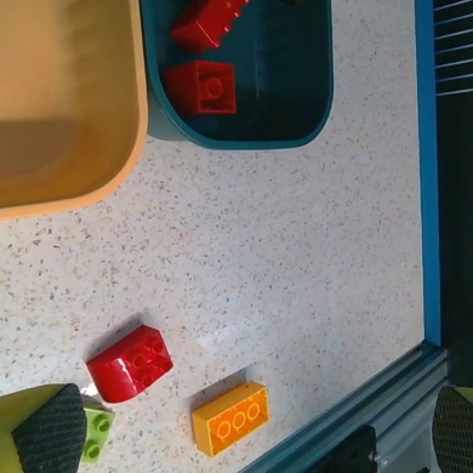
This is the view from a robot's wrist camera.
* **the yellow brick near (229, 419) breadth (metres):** 0.038
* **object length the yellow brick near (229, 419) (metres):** 0.066
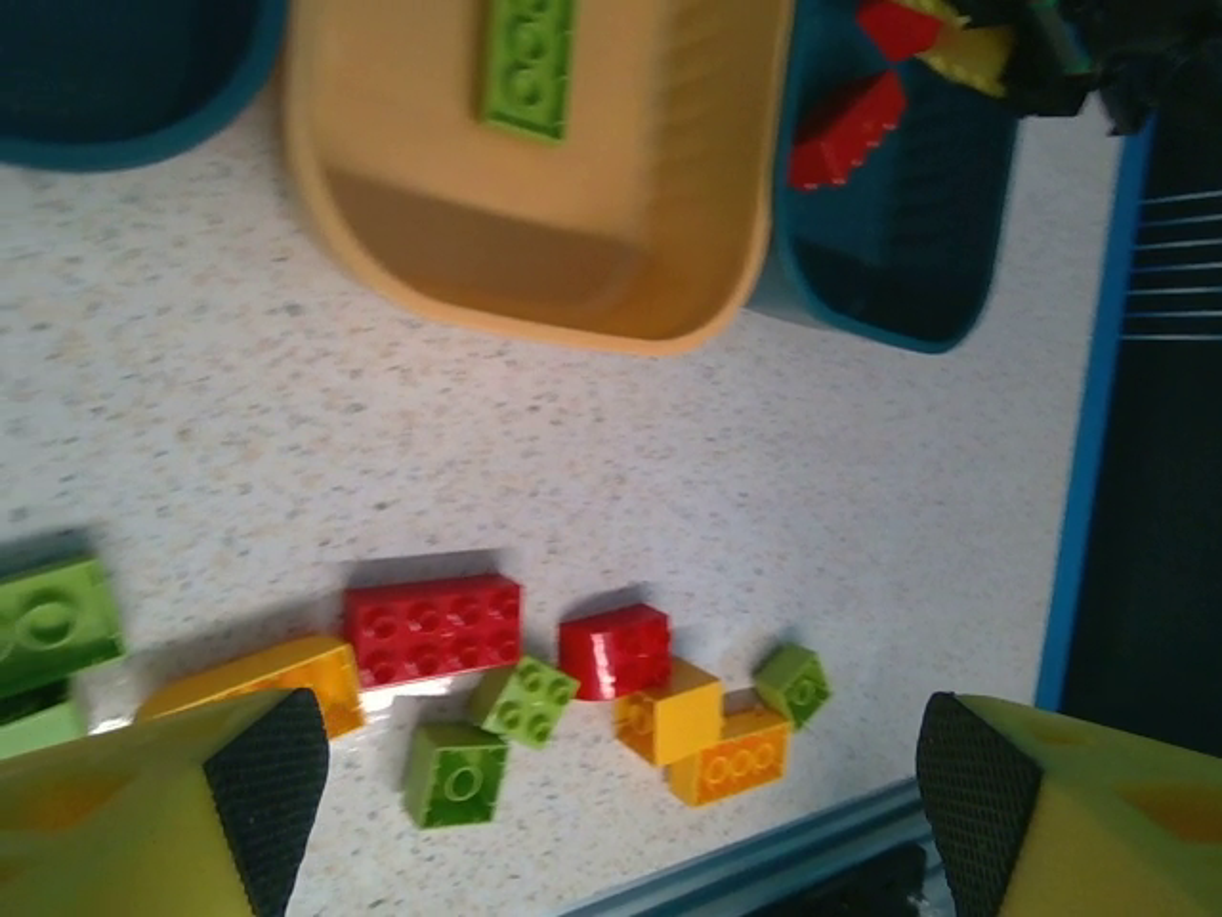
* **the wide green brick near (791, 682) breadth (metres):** 0.040
